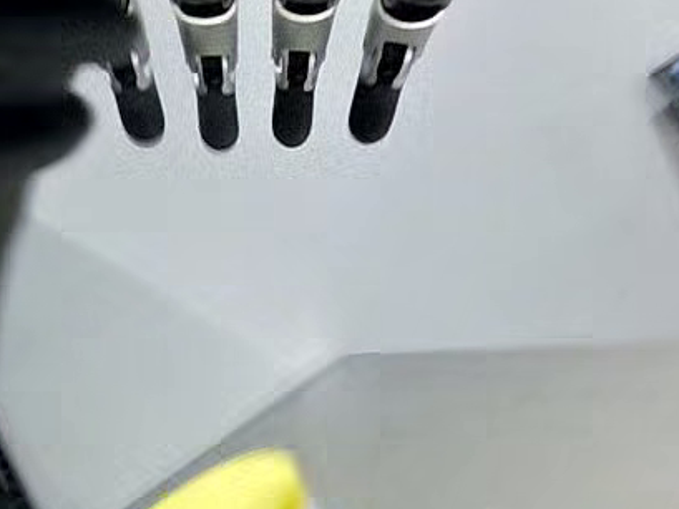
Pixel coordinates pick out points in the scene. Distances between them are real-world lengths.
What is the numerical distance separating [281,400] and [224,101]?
0.708 meters

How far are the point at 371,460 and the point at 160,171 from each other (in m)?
0.523

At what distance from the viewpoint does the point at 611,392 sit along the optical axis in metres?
0.431

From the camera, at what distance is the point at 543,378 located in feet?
1.632

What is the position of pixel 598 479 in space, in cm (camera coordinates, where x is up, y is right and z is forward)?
(-13.3, 15.0, 34.9)

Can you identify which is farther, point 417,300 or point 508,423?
point 417,300

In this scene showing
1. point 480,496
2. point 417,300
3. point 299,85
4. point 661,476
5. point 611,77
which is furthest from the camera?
point 611,77

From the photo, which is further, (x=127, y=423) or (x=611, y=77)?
(x=611, y=77)

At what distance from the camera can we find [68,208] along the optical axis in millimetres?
715

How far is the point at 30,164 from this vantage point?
57mm

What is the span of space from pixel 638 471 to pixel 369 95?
296 millimetres

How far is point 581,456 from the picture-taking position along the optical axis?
0.377 metres

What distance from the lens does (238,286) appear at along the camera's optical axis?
0.817 meters

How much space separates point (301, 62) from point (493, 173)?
967 millimetres

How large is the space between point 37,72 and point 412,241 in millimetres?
935

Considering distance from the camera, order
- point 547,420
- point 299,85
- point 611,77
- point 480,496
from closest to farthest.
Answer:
point 299,85
point 480,496
point 547,420
point 611,77

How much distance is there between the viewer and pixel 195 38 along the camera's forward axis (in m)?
0.136

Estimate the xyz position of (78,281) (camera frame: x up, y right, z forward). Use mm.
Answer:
(-40, -375, 709)

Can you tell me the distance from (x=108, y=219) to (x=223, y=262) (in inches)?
7.40

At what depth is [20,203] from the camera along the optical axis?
0.061 m

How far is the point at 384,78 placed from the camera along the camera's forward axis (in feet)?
0.502

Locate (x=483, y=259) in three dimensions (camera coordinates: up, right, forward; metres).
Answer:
(-0.007, 0.261, 1.034)

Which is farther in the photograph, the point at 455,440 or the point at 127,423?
the point at 127,423
